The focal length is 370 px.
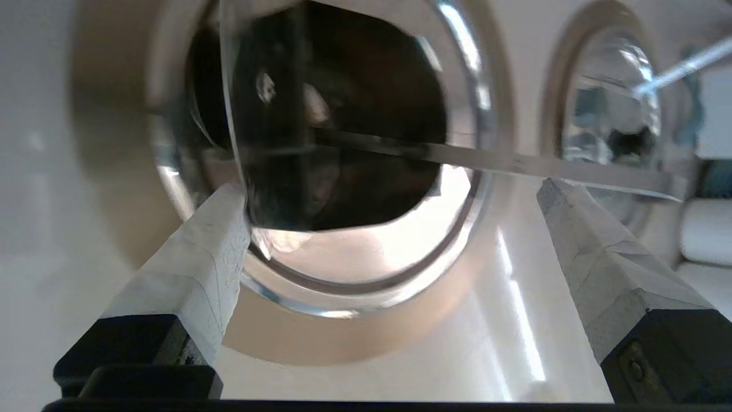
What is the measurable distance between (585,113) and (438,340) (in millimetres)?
281

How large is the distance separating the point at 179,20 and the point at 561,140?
1.119 feet

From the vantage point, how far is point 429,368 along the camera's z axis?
0.28 metres

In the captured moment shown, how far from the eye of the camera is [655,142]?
477 mm

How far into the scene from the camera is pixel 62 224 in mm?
155

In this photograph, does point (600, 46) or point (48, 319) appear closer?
point (48, 319)

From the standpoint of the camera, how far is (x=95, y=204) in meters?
0.16

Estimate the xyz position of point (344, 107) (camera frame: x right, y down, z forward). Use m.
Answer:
(-0.014, -0.064, 0.232)

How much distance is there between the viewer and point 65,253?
0.512ft

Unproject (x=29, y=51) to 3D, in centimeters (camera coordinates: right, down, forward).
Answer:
(-13.4, -6.3, 14.7)

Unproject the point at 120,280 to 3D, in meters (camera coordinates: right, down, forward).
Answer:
(-0.112, 0.031, 0.168)

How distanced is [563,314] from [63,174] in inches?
17.10

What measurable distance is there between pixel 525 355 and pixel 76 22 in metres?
0.41

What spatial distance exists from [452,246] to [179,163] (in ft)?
0.65

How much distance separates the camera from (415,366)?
274mm

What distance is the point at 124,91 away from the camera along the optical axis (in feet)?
0.54

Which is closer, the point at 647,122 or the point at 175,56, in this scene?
the point at 175,56

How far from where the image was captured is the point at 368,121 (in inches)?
9.54

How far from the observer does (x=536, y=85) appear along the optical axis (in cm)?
34.2

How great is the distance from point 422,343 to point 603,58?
356 millimetres

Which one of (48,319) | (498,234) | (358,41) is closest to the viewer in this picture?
(48,319)

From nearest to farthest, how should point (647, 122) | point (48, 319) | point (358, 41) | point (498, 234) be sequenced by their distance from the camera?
point (48, 319)
point (358, 41)
point (498, 234)
point (647, 122)

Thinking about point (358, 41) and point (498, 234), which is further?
point (498, 234)
